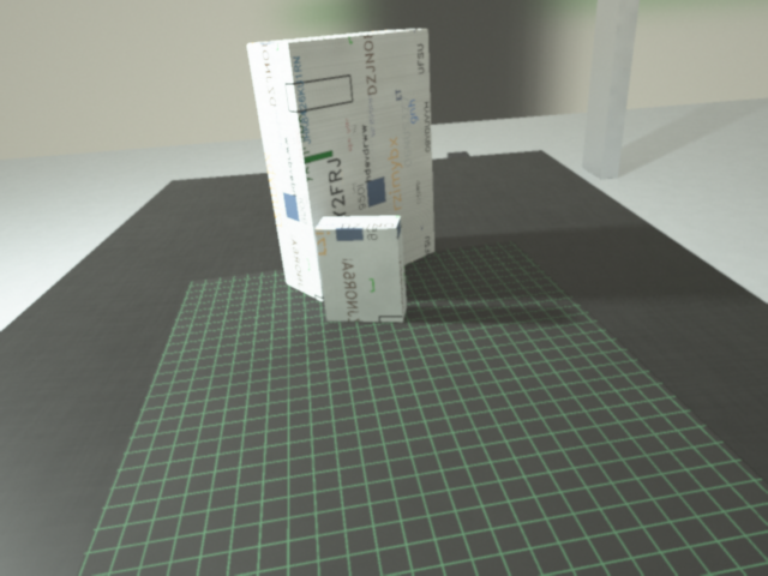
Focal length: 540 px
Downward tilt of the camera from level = 26°
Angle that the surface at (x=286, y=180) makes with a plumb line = 0°
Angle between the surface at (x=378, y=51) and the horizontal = 90°
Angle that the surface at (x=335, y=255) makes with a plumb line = 0°
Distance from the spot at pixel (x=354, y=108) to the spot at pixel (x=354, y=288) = 5.8 inches
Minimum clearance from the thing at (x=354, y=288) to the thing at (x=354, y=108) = 0.6 inches
